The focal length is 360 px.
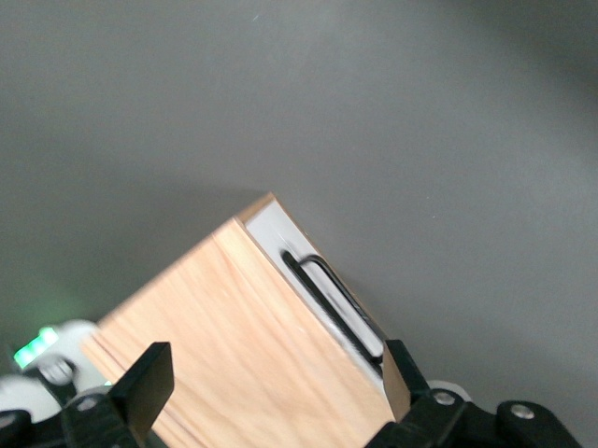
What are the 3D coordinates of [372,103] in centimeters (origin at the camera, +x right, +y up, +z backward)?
(10.3, 18.3, -53.0)

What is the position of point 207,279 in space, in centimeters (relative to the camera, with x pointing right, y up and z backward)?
(-10.1, -5.5, -38.8)

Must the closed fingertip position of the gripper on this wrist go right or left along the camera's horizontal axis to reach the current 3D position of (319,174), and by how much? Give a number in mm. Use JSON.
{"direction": "right", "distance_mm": 37}

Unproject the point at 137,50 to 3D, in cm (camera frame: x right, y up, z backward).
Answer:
(-25.0, 27.0, -54.7)

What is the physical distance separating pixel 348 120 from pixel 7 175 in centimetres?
58.7

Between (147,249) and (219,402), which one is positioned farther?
(147,249)

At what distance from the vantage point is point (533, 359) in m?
0.592

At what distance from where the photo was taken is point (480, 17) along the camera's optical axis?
1.608 feet

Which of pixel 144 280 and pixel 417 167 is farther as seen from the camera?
pixel 144 280

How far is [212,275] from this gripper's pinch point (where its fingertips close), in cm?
23.9

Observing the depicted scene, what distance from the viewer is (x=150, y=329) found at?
41.0cm

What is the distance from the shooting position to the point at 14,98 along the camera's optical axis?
0.585 m

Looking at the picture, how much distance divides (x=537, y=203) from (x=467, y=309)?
19.5 cm

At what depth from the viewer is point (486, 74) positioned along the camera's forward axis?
505 millimetres

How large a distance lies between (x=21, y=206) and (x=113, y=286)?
20.9cm

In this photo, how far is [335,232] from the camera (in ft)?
1.903

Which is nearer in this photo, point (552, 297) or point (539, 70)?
point (539, 70)

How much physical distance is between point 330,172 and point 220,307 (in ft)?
0.896

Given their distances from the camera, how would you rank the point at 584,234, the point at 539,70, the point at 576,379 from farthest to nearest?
the point at 576,379, the point at 584,234, the point at 539,70

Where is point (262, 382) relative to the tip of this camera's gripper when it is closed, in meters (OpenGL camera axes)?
(-0.035, -0.113, -0.246)

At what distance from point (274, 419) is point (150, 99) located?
49.2cm

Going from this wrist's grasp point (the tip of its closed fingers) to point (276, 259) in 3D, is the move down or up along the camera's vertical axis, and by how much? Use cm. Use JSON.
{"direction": "up", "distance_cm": 2.7}

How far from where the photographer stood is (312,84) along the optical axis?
53.3 cm

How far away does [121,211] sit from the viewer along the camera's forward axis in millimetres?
611

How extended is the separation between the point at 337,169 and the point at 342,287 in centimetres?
20.4

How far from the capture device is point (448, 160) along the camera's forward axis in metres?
0.537

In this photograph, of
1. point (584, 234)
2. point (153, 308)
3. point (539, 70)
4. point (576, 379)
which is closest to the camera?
point (153, 308)
